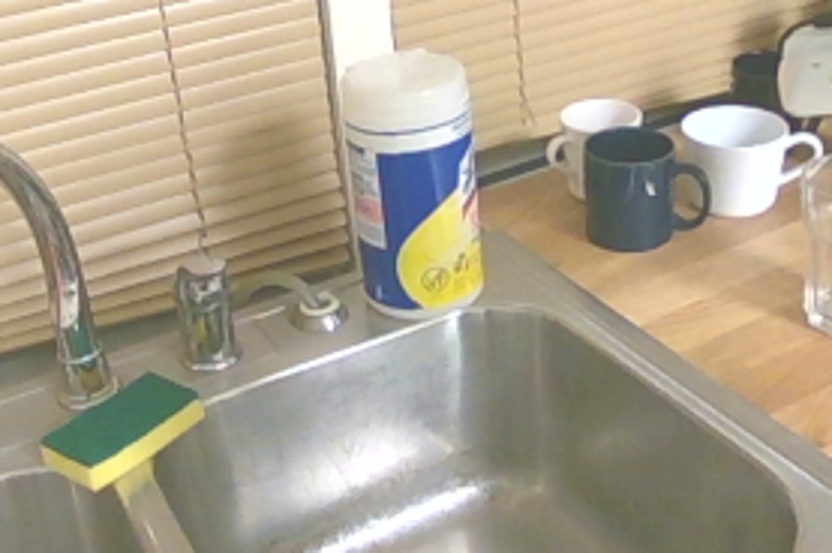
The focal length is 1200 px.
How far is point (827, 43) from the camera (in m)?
0.819
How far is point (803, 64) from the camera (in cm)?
82.4
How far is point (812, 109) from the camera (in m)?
0.865
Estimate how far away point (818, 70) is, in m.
0.827
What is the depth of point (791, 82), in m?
0.842
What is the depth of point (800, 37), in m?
0.821
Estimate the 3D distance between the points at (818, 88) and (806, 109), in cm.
2.5
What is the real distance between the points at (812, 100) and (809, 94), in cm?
0.8
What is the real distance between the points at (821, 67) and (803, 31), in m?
0.028
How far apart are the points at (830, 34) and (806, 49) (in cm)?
1.9
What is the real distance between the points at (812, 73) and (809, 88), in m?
0.018
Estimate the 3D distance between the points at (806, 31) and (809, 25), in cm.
0.5
